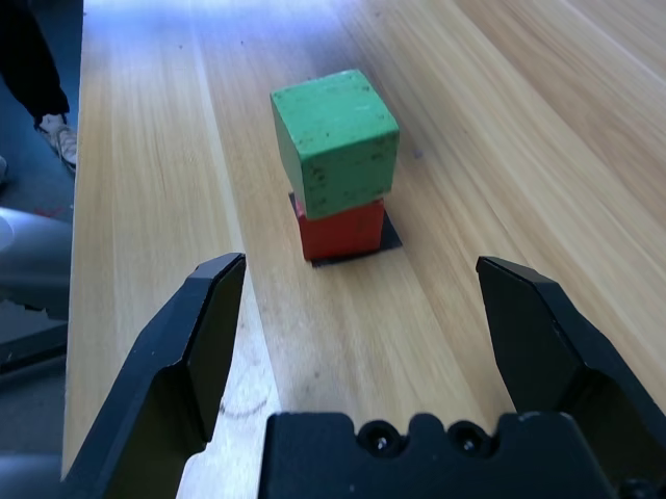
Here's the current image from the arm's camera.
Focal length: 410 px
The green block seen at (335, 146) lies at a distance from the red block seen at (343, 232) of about 6.0 cm.
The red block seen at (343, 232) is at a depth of 20.0 cm.
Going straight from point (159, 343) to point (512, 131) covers 25.3 cm.
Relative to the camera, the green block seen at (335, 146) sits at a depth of 14.8 cm.
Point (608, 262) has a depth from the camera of 20.6 cm.
